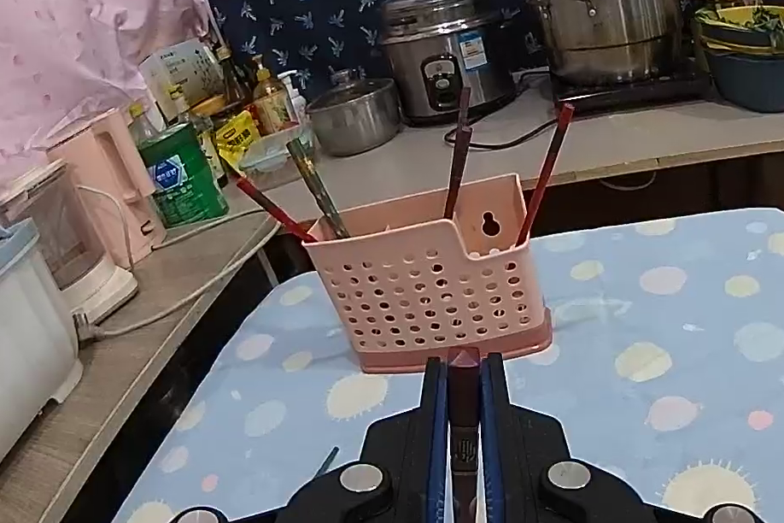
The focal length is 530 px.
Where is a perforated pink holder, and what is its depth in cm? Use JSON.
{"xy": [417, 284], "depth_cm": 43.3}
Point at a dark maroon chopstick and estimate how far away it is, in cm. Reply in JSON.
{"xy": [569, 110], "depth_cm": 35.6}
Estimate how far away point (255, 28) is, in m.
1.239
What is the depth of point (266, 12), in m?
1.209
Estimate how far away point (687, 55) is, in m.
0.875
